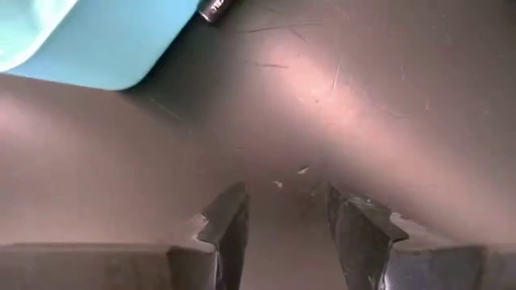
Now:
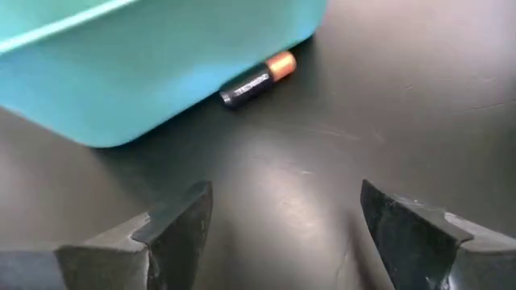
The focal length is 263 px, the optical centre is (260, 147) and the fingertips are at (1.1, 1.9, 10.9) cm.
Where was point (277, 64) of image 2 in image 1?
out of view
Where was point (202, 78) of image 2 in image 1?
[176, 5]
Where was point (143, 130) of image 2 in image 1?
[150, 64]
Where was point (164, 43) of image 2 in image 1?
out of view
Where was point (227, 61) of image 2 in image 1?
out of view
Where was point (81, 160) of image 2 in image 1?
[113, 103]
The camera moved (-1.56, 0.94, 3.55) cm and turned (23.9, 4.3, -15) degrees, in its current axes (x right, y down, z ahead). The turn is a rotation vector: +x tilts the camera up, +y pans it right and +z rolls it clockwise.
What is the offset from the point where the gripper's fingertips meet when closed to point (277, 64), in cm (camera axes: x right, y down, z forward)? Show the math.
Match in image 1: out of view, so can't triangulate
Depth by eye ≈ 15.9 cm
Right of the camera = (x − centre x) × depth ÷ focal length = (277 − 260) × 15.9 ÷ 263 = 1.0 cm
Down from the camera = (y − centre y) × depth ÷ focal length = (64 − 147) × 15.9 ÷ 263 = -5.0 cm
Offset = (right, down, depth) − fingertips = (1.0, -5.0, 15.9) − (1.1, 1.9, 10.9) = (-0.1, -6.9, 5.0) cm
If I closed now, would that point be between the fingertips? no
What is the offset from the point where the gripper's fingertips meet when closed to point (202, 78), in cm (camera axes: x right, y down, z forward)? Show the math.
Match in image 1: (176, 5)
Lens distortion: small, but the point shifts too little to triangulate reliably
Depth by eye ≈ 13.9 cm
Right of the camera = (x − centre x) × depth ÷ focal length = (202 − 260) × 13.9 ÷ 263 = -3.1 cm
Down from the camera = (y − centre y) × depth ÷ focal length = (78 − 147) × 13.9 ÷ 263 = -3.6 cm
Offset = (right, down, depth) − fingertips = (-3.1, -3.6, 13.9) − (1.1, 1.9, 10.9) = (-4.2, -5.5, 3.0) cm
If I closed now, would that point be between the fingertips? no
